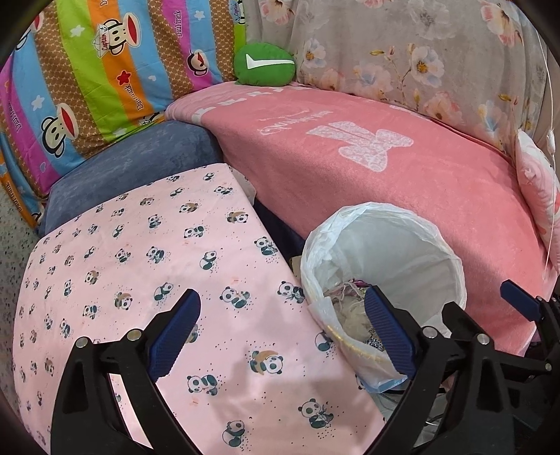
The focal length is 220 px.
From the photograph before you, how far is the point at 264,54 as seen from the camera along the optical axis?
913 mm

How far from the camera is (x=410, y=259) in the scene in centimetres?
33.8

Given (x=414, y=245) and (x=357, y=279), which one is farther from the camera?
(x=357, y=279)

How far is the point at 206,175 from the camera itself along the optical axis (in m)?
0.450

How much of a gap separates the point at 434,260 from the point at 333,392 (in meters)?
0.265

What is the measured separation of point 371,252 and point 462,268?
181 millimetres

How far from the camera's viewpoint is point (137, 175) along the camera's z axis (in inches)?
22.31

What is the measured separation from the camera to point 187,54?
27.87 inches

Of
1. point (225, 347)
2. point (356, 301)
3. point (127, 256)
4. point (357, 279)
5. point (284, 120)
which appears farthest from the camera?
point (284, 120)

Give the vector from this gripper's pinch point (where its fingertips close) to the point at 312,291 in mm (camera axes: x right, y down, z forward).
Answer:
(36, 38, 104)

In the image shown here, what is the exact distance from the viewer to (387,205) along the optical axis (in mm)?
322

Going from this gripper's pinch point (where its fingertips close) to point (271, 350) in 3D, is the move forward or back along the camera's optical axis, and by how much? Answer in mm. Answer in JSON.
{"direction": "forward", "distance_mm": 74}

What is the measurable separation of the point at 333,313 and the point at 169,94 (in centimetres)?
111.8

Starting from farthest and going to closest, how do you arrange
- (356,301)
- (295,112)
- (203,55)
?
(203,55), (295,112), (356,301)

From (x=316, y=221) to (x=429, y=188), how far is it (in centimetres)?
26.2

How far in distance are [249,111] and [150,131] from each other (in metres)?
0.500

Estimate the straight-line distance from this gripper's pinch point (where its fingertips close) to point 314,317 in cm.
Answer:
12.0

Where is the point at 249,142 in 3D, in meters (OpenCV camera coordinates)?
(-0.084, -0.225, 0.541)

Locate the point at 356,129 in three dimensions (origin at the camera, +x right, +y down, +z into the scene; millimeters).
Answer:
(207, -265, 517)

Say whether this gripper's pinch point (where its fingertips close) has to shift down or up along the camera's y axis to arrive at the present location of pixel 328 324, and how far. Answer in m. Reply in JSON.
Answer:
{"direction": "down", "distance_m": 0.068}

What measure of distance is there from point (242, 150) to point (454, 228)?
556 mm

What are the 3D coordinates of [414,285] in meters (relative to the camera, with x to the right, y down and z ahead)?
(0.253, 0.110, 0.339)

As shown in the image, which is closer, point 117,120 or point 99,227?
point 99,227

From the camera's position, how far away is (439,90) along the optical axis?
0.551 meters

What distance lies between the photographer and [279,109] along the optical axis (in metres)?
0.644

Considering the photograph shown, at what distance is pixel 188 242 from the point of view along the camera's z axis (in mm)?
312

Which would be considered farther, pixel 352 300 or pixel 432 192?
pixel 352 300
